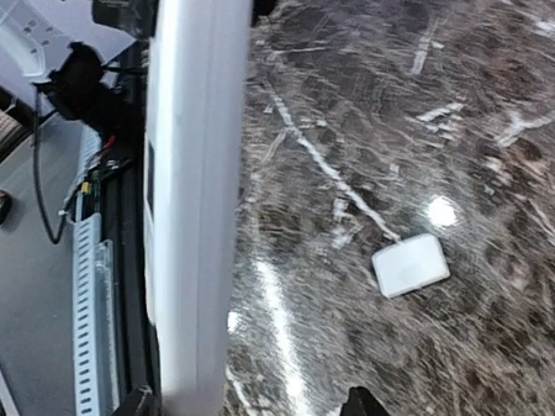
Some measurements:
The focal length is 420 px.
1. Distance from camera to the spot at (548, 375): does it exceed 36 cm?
No.
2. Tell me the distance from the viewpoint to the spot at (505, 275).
25.9 cm or so.
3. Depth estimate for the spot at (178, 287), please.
It's roughly 8.1 cm from the lens.
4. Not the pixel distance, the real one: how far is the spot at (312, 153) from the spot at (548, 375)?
It comes to 27.0 cm.
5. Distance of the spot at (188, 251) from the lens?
Close to 8.0 cm.
